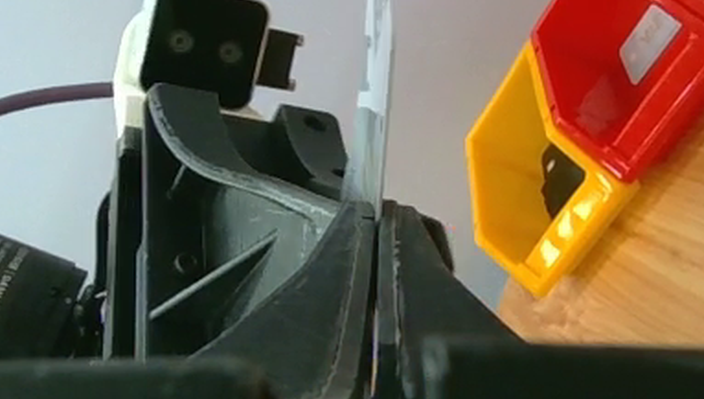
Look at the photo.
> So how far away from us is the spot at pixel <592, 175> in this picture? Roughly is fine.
approximately 0.55 meters
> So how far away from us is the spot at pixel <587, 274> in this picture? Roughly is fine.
approximately 0.60 meters
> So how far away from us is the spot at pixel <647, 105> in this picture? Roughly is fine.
approximately 0.51 meters
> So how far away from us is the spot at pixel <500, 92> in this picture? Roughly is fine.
approximately 0.69 meters
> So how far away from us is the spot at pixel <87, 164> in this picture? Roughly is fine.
approximately 0.71 meters
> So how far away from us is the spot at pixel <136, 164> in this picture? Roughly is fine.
approximately 0.25 meters
